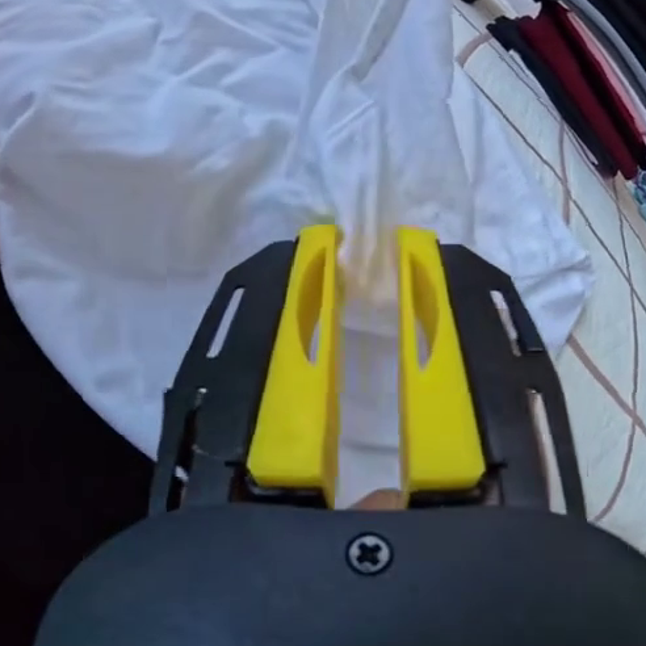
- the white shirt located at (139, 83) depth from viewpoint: 13 centimetres
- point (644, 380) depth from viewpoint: 32 centimetres
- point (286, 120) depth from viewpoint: 16 centimetres
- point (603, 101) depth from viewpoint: 37 centimetres
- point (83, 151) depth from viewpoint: 12 centimetres
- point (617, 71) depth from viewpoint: 32 centimetres
